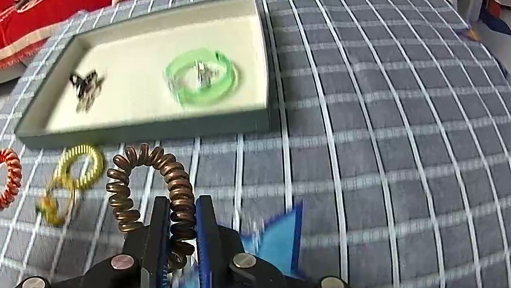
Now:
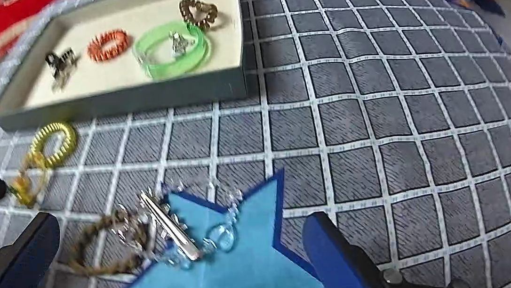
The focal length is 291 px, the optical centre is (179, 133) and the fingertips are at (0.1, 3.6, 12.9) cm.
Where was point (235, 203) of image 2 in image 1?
[257, 230]
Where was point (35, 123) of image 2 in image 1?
[62, 144]
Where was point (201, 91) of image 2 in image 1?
[226, 124]
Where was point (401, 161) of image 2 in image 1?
[406, 193]
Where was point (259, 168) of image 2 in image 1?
[280, 198]
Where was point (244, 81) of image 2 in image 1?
[267, 117]
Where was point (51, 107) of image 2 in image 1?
[79, 131]
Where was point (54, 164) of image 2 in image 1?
[82, 187]
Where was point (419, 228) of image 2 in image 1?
[419, 254]
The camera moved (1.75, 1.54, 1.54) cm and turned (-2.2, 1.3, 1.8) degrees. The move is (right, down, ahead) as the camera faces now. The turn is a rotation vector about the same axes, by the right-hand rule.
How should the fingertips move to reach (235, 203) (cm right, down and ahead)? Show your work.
In image 1: (257, 230)
Lens distortion: too large to triangulate
Estimated depth: about 18.2 cm
Right of the camera: about 3.6 cm
Down from the camera: about 4.6 cm
From the fingertips = (right, down, depth) - fingertips = (3.6, 4.6, 18.2) - (0.1, 3.6, 12.9) = (3.5, 1.0, 5.3) cm
Would closing now pinch that exact spot? no
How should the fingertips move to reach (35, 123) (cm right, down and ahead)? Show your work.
In image 1: (62, 144)
Lens distortion: too large to triangulate
Estimated depth: about 29.0 cm
Right of the camera: about -15.7 cm
Down from the camera: about -1.1 cm
From the fingertips = (right, down, depth) - fingertips = (-15.7, -1.1, 29.0) - (0.1, 3.6, 12.9) = (-15.8, -4.7, 16.1) cm
Would closing now pinch that exact spot? no
